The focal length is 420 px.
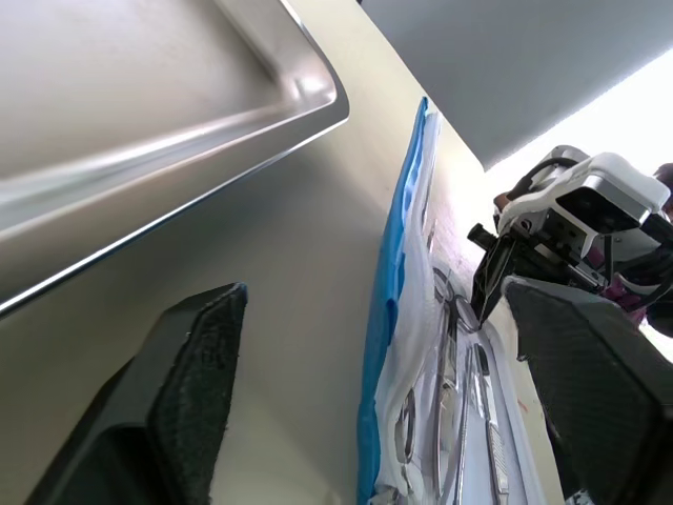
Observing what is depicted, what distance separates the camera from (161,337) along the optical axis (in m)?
0.069

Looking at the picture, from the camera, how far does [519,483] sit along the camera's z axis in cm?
20.2

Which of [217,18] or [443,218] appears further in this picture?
[443,218]

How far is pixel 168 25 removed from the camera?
19.9cm

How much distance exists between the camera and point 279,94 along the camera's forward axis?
23.1cm

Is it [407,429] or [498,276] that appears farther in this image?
[498,276]

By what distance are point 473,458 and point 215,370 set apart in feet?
0.493

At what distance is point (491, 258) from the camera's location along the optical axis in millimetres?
284

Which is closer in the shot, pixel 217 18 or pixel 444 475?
pixel 444 475

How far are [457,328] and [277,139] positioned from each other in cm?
15.8

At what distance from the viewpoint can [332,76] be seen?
0.226 metres

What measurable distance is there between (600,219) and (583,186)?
2.8 cm

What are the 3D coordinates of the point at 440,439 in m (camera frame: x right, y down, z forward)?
(0.042, 0.077, 0.169)

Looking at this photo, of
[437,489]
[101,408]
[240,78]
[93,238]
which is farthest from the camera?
[240,78]

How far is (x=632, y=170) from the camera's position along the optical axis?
0.223 meters

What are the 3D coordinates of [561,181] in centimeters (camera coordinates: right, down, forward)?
(14.0, -4.4, 25.5)

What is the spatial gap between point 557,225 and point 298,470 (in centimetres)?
22.5

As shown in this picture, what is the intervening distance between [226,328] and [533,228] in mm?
240

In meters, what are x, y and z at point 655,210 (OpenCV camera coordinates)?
(0.171, -0.022, 0.219)

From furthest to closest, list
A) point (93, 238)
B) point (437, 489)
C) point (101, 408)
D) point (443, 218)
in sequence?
point (443, 218), point (437, 489), point (93, 238), point (101, 408)

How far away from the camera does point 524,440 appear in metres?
0.233

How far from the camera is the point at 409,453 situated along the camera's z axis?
0.147 m

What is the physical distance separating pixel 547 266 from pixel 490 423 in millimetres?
119
